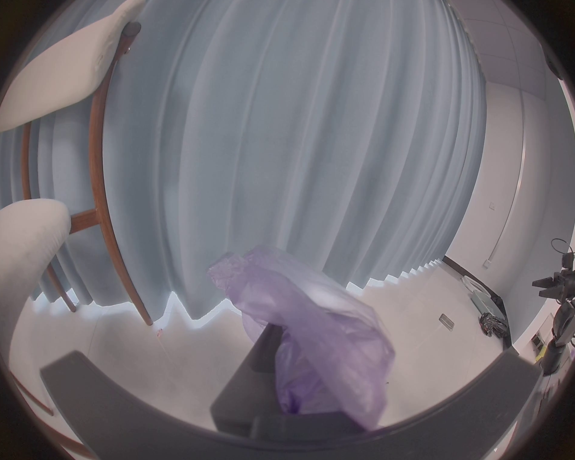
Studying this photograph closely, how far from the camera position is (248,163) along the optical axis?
0.338 m

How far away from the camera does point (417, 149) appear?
1.586 ft

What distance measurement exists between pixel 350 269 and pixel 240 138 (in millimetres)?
581

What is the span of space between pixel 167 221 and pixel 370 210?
0.625 meters

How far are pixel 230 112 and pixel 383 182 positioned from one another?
491 mm

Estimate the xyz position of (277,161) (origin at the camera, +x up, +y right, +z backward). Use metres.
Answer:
(0.143, -0.021, -0.310)

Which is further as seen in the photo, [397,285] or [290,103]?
[397,285]

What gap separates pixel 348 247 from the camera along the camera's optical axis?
570mm

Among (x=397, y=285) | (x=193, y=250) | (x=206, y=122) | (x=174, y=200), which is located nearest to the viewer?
(x=206, y=122)

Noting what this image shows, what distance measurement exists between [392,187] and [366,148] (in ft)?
0.667

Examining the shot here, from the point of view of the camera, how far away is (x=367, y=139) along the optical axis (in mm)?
332

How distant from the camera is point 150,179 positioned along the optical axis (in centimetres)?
29.6

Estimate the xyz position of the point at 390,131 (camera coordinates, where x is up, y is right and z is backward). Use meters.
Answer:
(0.325, 0.339, -0.406)

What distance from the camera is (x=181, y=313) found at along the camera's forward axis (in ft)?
1.425

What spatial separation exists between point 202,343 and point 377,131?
34.01 inches

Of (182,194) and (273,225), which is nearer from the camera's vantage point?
(182,194)

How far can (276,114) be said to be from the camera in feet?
0.909

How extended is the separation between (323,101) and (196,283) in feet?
1.917

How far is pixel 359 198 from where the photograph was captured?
503mm

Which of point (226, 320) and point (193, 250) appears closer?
point (193, 250)

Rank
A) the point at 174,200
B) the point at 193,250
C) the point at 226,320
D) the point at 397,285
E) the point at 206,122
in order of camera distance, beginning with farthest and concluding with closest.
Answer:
the point at 397,285
the point at 226,320
the point at 193,250
the point at 174,200
the point at 206,122

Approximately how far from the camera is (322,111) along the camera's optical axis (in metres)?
0.344

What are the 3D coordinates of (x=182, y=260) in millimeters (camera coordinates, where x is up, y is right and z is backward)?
(-69, -241, -316)
